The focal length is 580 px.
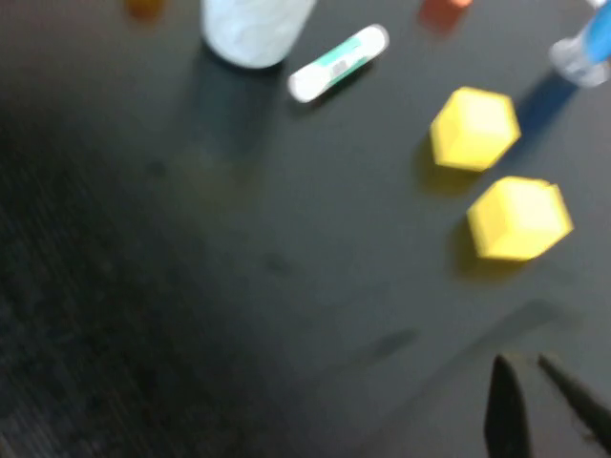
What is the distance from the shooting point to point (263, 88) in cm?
39.4

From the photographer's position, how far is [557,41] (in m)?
0.521

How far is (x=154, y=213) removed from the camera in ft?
1.065

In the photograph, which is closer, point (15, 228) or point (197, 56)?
point (15, 228)

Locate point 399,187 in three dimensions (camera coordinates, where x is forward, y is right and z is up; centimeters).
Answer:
(38.5, 6.8, 3.2)

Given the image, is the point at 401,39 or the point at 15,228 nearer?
the point at 15,228

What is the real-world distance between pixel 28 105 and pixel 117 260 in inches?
4.37

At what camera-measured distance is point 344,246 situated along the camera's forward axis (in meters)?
0.349

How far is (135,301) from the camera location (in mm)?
297

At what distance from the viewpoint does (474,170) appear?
413mm

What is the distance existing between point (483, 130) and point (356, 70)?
0.107m

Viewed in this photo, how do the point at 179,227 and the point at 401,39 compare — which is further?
the point at 401,39

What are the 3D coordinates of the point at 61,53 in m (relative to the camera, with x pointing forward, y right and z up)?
(0.359, -0.146, 0.113)

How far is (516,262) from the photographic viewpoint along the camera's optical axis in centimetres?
38.1

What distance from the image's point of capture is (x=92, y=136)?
13.27 inches

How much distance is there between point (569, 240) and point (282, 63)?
0.237m

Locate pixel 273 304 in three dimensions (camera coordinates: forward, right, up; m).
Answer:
(0.318, -0.013, -0.038)

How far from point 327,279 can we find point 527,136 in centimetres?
21.9

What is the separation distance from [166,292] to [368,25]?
0.912ft

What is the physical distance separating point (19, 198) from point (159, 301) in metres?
0.092

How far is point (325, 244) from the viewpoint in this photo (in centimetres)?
34.6
